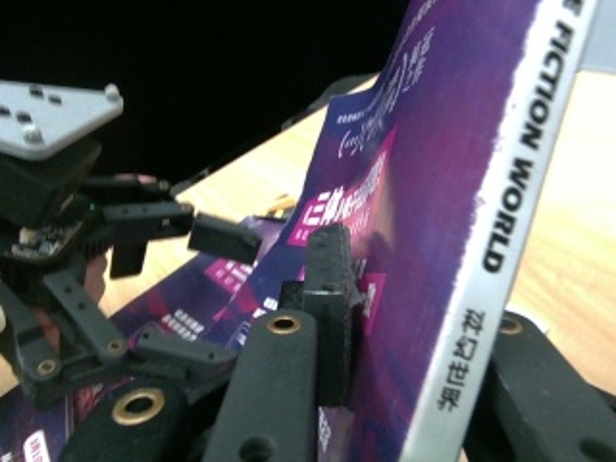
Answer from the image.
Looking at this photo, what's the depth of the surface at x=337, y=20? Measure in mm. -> 1547 millimetres
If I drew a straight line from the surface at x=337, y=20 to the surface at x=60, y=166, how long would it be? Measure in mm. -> 1584 millimetres
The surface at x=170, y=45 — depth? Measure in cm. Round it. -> 123 centimetres
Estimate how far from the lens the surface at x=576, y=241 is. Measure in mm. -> 246 millimetres
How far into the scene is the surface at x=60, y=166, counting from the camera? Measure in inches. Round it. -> 7 inches
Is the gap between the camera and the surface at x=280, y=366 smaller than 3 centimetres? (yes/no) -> no
